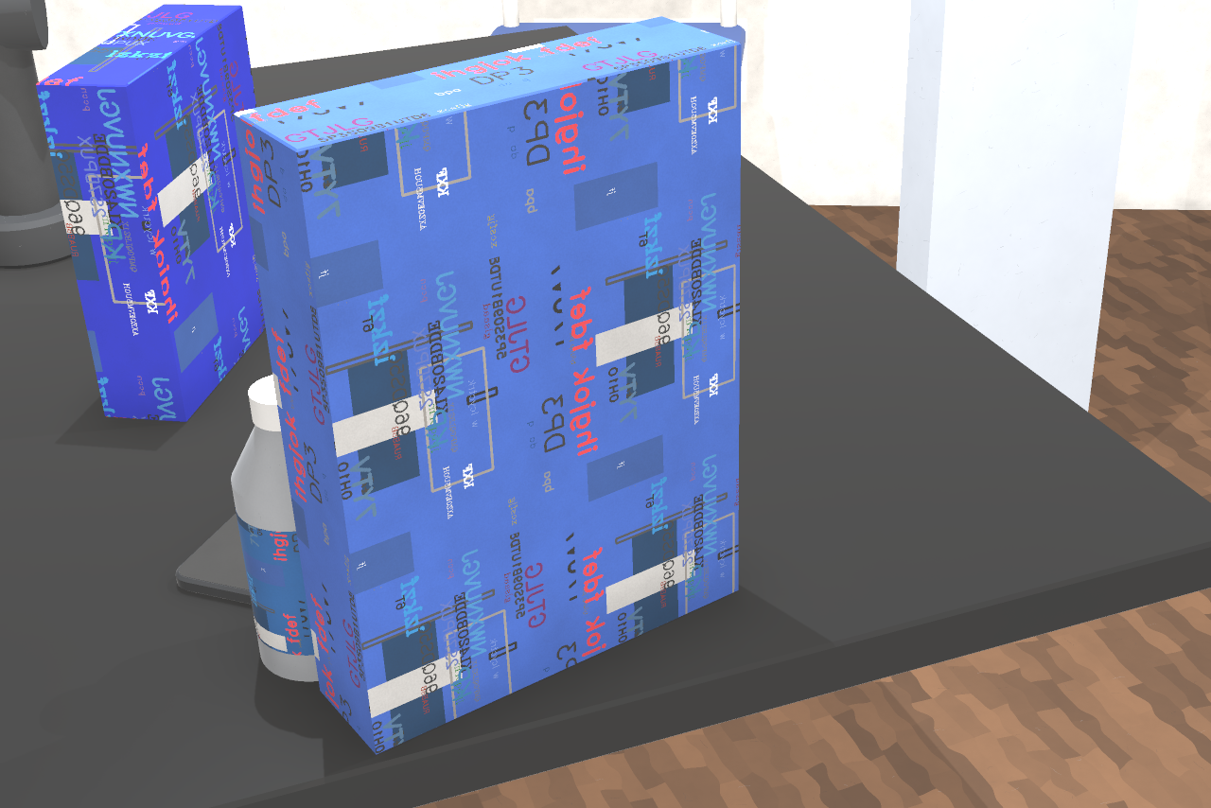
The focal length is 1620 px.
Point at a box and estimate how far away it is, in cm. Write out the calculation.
Location: (159, 205)
Endpoints: (135, 22), (191, 415)
Size in the image = √((191 - 135)² + (415 - 22)²) = 397 px
Actual size ≈ 23.6 cm
Depth = focal length × actual size / size in the image = 1620 × 23.6 / 397 = 96.3 cm
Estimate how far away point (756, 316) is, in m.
1.066
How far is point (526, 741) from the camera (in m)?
0.714
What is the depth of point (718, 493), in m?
0.758
